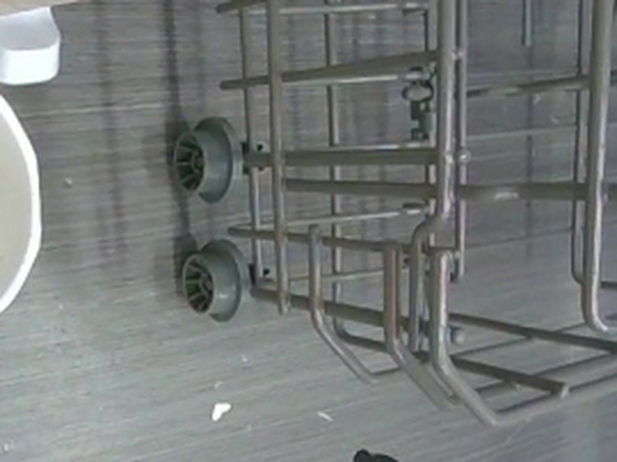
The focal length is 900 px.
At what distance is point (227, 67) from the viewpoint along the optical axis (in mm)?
414

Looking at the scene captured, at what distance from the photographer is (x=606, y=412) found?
60.3 cm

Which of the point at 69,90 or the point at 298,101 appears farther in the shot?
the point at 298,101

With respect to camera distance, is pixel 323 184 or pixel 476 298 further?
pixel 476 298

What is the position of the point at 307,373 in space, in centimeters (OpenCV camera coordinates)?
(-0.1, 7.2, 45.1)

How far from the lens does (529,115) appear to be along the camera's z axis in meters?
0.538

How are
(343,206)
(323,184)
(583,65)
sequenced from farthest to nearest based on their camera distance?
1. (583,65)
2. (343,206)
3. (323,184)

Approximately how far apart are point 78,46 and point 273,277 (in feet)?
0.453

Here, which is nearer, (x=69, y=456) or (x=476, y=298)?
(x=69, y=456)

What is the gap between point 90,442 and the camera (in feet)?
1.239

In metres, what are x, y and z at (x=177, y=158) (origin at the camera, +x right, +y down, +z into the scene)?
(-0.058, -0.031, 0.393)

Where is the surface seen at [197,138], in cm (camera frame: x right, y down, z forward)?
(-4.8, -3.9, 38.6)

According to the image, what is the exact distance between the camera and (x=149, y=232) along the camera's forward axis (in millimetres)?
392

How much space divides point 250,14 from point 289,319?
14.2 cm

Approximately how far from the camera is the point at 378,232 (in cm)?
47.4

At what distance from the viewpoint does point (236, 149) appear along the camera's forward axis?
397 mm

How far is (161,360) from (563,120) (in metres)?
0.286

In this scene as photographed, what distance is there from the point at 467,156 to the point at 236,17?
0.156m

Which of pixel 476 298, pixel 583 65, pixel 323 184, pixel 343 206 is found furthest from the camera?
pixel 583 65

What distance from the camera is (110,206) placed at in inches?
14.96

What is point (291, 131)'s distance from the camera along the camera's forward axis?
0.437 metres

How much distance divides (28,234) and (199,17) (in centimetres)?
18.7

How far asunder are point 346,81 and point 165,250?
12.1cm
